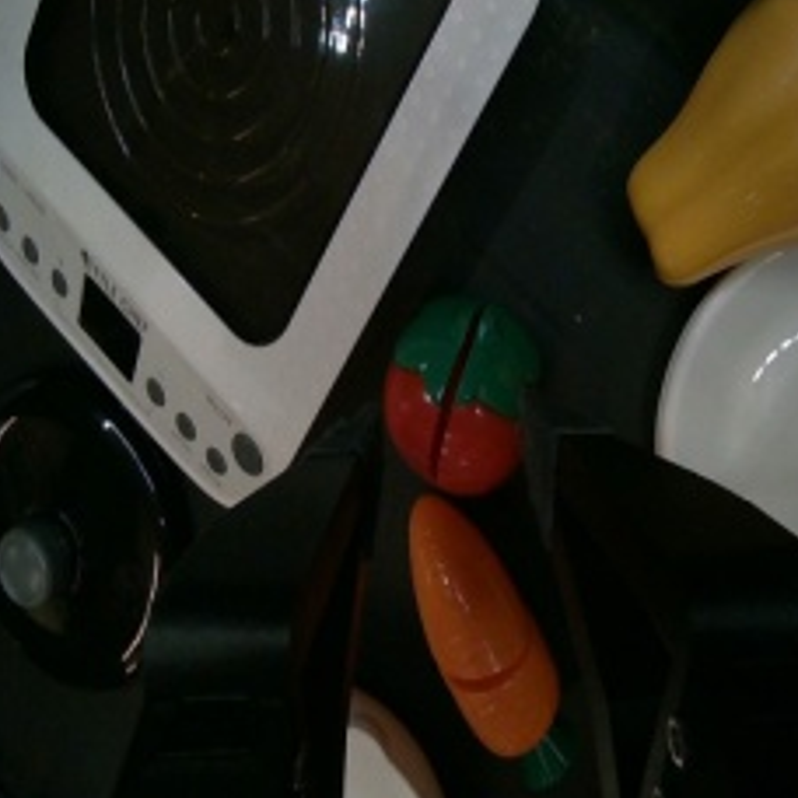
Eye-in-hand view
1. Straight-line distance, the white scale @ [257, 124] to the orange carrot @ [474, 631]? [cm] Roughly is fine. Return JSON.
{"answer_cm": 14}
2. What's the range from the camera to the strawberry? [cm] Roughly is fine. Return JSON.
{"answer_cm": 17}
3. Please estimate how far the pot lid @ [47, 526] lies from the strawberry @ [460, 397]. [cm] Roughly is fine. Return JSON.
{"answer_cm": 19}
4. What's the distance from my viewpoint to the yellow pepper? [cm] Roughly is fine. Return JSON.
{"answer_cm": 14}
